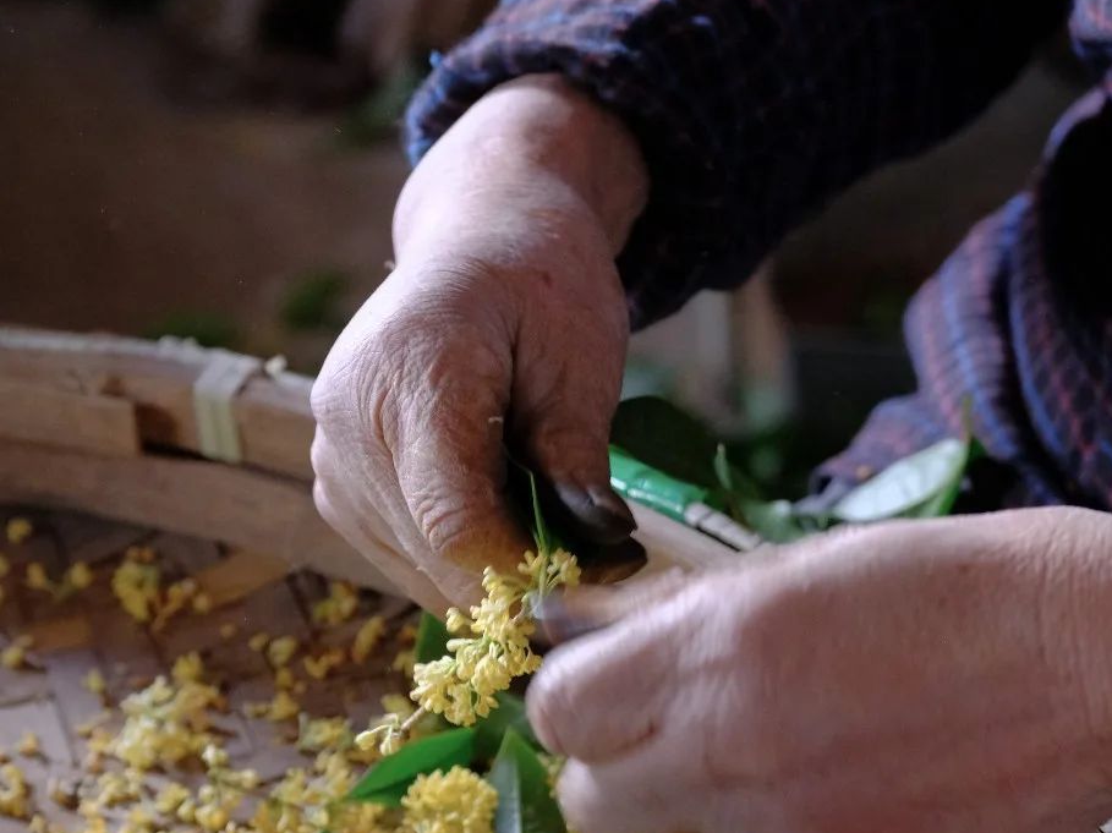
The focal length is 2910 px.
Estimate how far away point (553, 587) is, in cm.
67.9
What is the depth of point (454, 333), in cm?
72.7
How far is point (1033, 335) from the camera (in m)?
0.88
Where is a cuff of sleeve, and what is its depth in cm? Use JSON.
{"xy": [655, 126], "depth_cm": 83.5}
